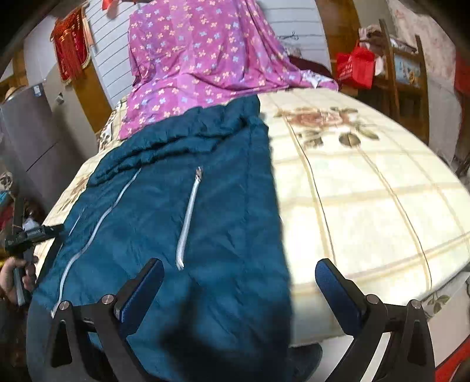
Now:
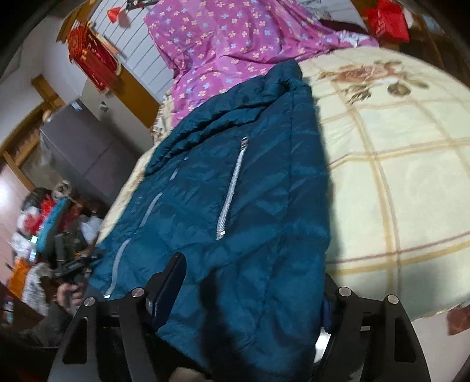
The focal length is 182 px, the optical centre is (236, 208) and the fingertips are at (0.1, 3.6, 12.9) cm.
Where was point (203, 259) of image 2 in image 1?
[166, 287]
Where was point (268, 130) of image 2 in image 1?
[224, 165]
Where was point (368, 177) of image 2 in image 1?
[313, 220]
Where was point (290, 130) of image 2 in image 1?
[246, 169]
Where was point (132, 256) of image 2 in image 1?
[82, 276]
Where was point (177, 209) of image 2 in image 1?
[131, 231]
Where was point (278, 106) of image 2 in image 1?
[235, 142]
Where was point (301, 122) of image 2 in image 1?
[257, 164]
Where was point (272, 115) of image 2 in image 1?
[229, 150]
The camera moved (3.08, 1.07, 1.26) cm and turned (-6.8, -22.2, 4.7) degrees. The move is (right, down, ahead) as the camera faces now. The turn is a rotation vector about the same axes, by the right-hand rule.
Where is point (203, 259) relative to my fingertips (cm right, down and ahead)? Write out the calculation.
Same point in image 1: (166, 287)
Lens distortion: too large to triangulate
Depth by eye ≈ 14.3 cm
Right of the camera ≈ -2.7 cm
Down from the camera ≈ 4.2 cm
Offset = (right, down, depth) − fingertips = (-2.7, 4.2, 14.3) − (0.1, 3.6, 12.9) = (-2.8, 0.6, 1.4) cm
Between the fingers? maybe
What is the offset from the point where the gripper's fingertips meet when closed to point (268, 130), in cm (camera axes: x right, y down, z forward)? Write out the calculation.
Same point in image 1: (224, 165)
Lens distortion: too large to triangulate
Depth by eye ≈ 22.4 cm
Right of the camera ≈ 4.2 cm
Down from the camera ≈ -10.4 cm
Offset = (right, down, depth) − fingertips = (4.2, -10.4, 22.4) − (0.1, 3.6, 12.9) = (4.1, -14.0, 9.5) cm
Between the fingers? no
